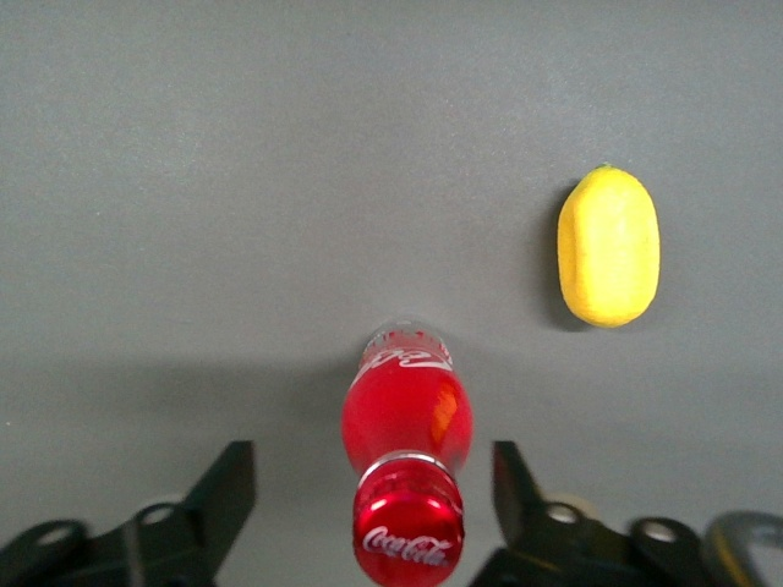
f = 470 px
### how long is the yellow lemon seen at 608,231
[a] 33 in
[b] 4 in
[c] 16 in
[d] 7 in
b

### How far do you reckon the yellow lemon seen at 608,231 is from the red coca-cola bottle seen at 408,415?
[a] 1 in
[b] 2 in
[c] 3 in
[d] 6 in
d

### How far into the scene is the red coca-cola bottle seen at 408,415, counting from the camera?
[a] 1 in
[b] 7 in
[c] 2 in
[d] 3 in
b

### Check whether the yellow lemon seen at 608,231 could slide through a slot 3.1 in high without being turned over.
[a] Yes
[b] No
a

